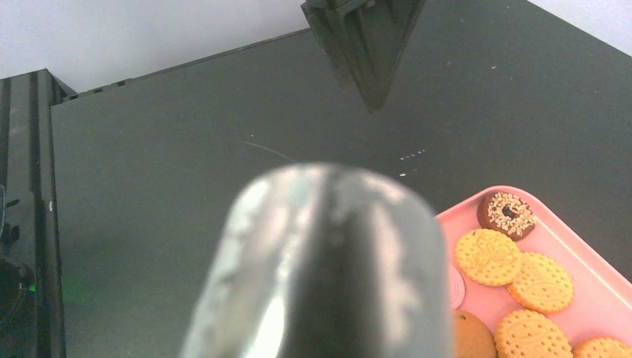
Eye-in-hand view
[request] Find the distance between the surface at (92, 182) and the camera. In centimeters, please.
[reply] 32 centimeters
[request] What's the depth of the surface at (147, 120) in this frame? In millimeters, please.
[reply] 367 millimeters
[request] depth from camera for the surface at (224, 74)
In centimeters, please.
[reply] 41 centimeters
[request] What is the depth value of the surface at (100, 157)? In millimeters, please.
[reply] 335 millimeters
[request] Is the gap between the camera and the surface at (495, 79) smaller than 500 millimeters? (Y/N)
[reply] Y
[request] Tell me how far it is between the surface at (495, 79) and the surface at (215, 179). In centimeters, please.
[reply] 36 centimeters
